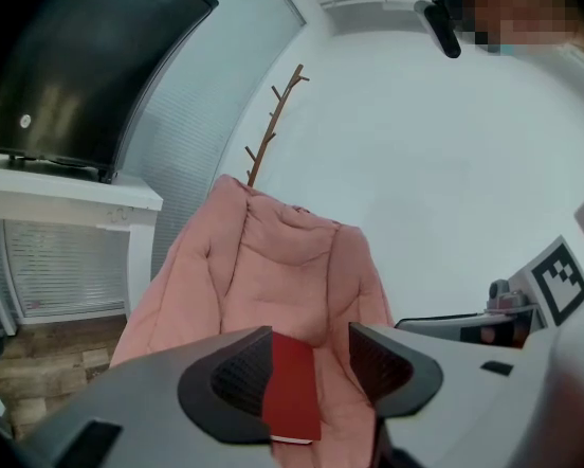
From where the camera sits, does the book at <291, 389> lie nearer than the spot at <174, 160>?
=> yep
So how far away from us is the coat stand at <270, 129> in this picture (cm)? Leave out the unit.
=> 79
Camera distance of the spot at <424, 252> (cm)? Leave out the unit.
=> 54
Say which is nearer to the lens: the spot at <266, 297> or the spot at <347, 111>.
=> spot at <266, 297>
Depth of the spot at <365, 146> from the viewer (cm)? Leave out the unit.
=> 72
Find the real distance, not the image one, between the coat stand at <270, 129> and the book at <291, 389>. Give it in cm. Leave out the unit.
=> 105
Check: the spot at <321, 299> nearer than 100 cm to camera?
=> yep
